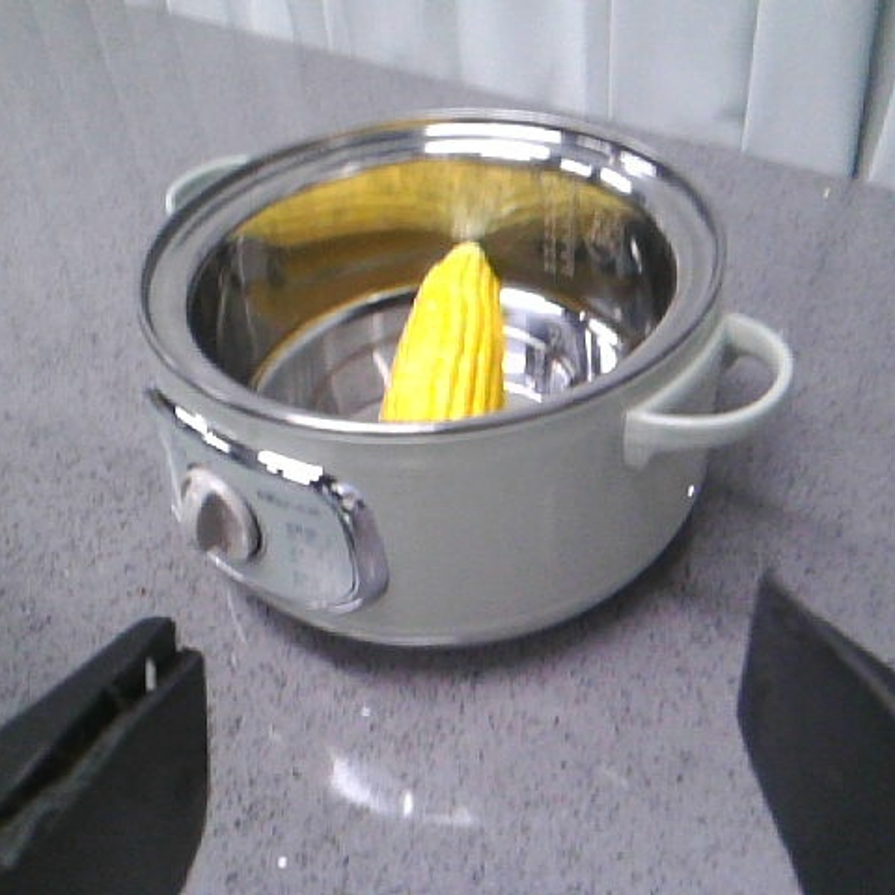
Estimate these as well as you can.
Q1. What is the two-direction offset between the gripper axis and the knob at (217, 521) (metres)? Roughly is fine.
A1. 0.09m to the left, then 0.08m down

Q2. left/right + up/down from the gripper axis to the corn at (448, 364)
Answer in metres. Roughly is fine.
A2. 0.01m to the left, then 0.04m down

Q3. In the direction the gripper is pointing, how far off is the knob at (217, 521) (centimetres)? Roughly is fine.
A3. approximately 21cm

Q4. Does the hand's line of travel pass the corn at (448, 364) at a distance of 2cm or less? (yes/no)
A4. no

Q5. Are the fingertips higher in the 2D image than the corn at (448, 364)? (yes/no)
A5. no

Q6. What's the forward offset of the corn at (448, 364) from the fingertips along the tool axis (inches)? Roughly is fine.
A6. approximately 11in

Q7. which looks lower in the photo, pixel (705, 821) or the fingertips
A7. pixel (705, 821)

